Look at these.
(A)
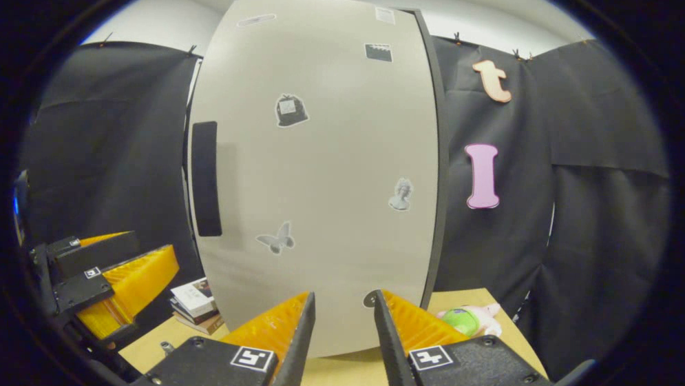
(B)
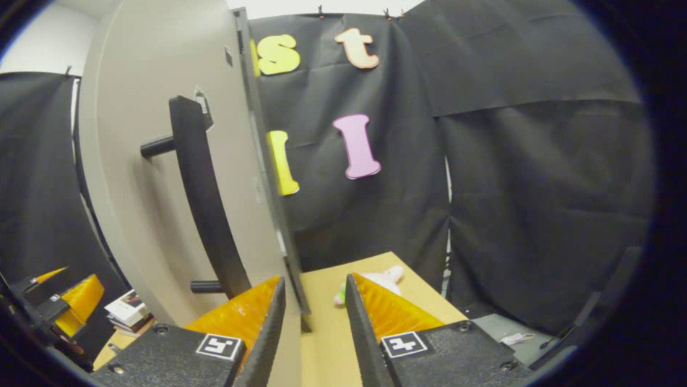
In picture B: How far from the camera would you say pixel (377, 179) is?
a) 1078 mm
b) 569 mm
a
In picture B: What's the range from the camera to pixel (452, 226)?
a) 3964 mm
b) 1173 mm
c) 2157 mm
b
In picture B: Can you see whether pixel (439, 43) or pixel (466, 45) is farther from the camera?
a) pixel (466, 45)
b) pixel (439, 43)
b
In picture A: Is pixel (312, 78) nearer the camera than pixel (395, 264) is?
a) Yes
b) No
a
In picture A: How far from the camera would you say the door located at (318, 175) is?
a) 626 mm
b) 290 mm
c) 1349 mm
b
